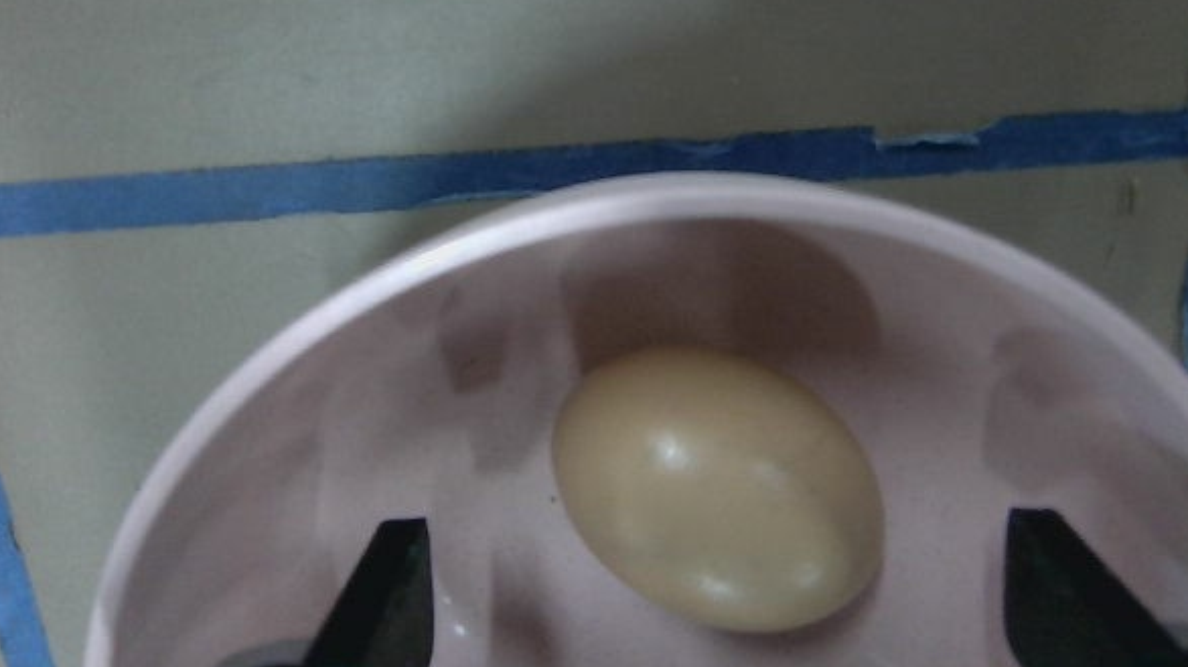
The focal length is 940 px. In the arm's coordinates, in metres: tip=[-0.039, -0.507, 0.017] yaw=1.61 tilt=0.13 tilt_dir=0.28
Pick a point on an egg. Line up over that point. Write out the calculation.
Egg: at (718, 487)
Spot straight below the gripper: (710, 539)
Offset right in the picture ≈ 0.000 m
Offset up in the picture ≈ 0.016 m
Picture right, in the arm's axes = (cos(yaw), sin(yaw)) = (cos(1.61), sin(1.61)) = (-0.039, 0.999)
Picture up, in the arm's axes = (-sin(yaw), cos(yaw)) = (-0.999, -0.039)
Move = offset right × picture right + offset up × picture up = 0.000 × (-0.039, 0.999) + 0.016 × (-0.999, -0.039) = (-0.016, -0.001) m
New position = tip + move = (-0.039, -0.507) + (-0.016, -0.001) = (-0.055, -0.508) m
Length of the move = √((-0.016)² + (-0.001)²) = 0.016 m
Lined up to begin with (within 0.02 m)? 0.016 < 0.02, so yes
